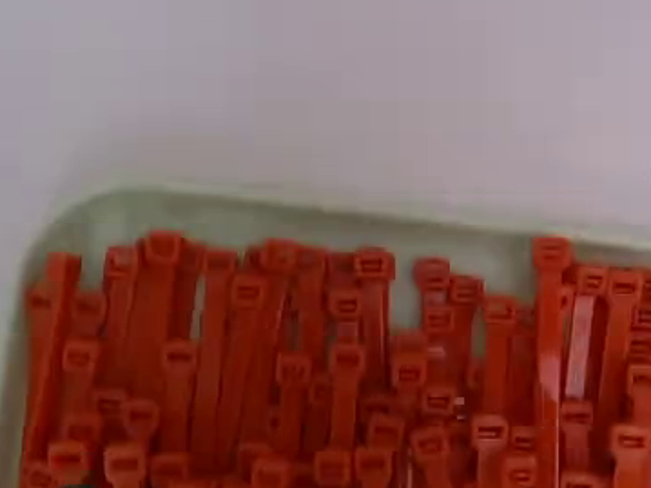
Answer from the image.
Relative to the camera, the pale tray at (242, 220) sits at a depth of 19.8cm.
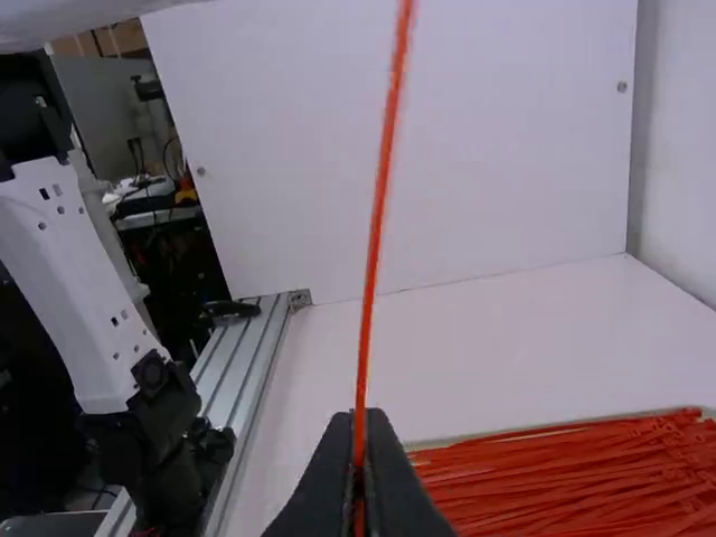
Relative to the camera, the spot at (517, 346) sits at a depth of 63.5cm.
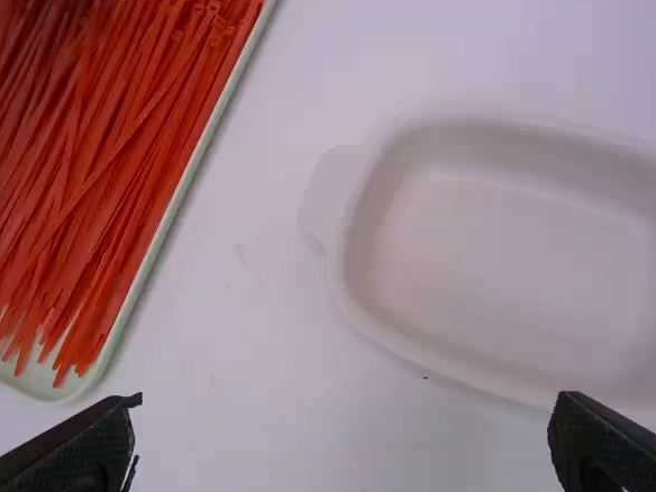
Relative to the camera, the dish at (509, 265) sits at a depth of 25.3cm.
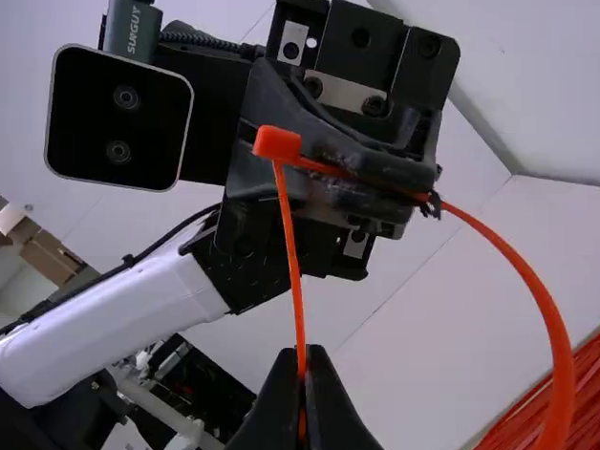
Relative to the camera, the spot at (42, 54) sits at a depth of 69.3cm.
